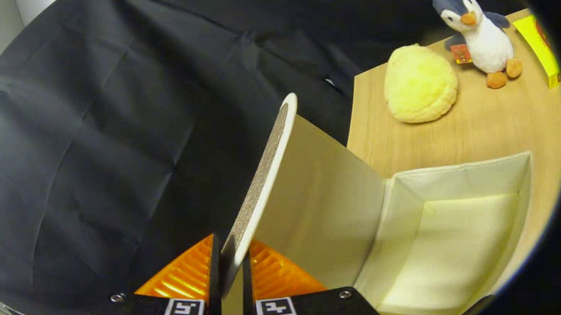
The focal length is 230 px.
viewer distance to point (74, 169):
55 centimeters
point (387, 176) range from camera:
49 centimeters
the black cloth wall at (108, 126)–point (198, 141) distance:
34 centimeters
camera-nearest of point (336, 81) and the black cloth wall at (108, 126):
the black cloth wall at (108, 126)
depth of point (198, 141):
80 centimeters
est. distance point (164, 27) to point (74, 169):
73 centimeters
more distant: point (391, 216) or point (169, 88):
point (169, 88)
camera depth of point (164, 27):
72 centimeters
